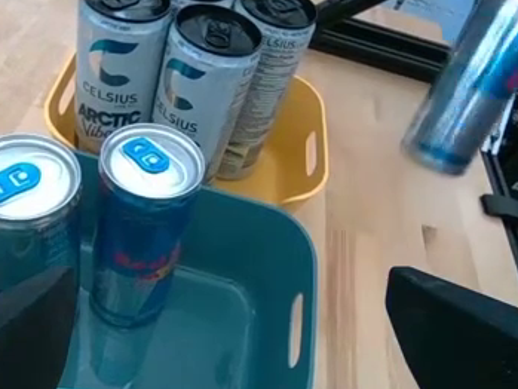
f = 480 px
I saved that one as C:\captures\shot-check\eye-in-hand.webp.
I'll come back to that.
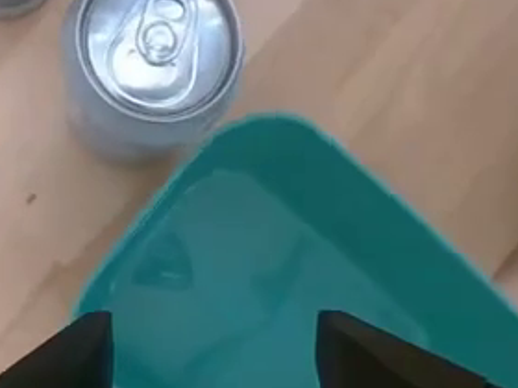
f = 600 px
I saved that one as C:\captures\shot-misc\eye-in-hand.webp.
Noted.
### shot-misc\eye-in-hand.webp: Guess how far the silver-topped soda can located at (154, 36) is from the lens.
20 centimetres

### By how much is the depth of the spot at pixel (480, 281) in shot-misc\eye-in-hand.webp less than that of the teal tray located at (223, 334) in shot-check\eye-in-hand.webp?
5 centimetres

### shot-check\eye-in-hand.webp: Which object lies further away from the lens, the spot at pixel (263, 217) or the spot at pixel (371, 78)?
The spot at pixel (371, 78)

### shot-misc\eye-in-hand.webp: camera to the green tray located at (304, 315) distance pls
34 centimetres

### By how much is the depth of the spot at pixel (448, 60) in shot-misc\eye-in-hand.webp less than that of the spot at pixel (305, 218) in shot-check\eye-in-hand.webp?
6 centimetres

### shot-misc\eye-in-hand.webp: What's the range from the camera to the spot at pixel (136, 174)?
31 centimetres

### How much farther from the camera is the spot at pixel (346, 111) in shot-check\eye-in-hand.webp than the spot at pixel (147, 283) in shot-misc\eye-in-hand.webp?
25 centimetres

